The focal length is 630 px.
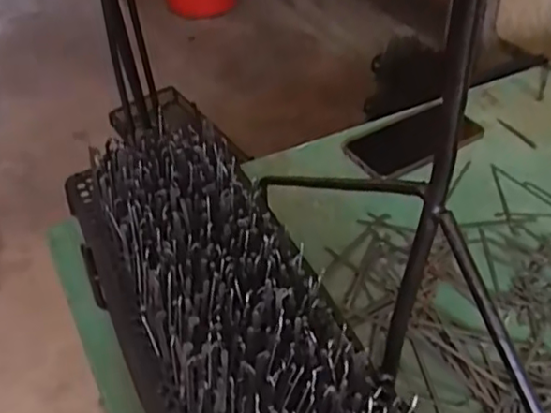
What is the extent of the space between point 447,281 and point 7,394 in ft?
3.235

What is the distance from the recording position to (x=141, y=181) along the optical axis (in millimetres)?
501

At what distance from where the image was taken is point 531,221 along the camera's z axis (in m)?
0.633

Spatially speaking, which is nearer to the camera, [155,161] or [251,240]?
[251,240]

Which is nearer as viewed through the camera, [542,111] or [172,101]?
[542,111]

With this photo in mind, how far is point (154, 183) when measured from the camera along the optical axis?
499mm

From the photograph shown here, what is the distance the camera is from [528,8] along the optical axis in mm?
1387

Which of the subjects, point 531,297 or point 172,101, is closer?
point 531,297

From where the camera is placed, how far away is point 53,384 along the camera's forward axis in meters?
1.214

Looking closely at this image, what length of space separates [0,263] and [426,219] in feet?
4.495

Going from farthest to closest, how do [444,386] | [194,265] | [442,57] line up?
1. [442,57]
2. [444,386]
3. [194,265]

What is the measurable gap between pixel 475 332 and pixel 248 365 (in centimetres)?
26.1

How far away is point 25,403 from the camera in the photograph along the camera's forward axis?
1.223 m

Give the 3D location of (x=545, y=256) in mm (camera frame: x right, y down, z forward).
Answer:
(261, 48, 593)

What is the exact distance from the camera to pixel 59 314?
1297 millimetres

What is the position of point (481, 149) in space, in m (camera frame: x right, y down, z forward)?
(0.244, -0.068, 0.728)

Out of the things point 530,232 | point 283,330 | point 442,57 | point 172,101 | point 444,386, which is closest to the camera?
point 283,330

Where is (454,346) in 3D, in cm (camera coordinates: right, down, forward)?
(14.9, 11.7, 51.8)

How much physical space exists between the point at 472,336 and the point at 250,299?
0.770 ft

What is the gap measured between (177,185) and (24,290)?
3.642ft

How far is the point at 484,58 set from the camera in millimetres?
1558

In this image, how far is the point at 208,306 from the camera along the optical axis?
414 millimetres

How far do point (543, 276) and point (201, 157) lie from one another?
334mm
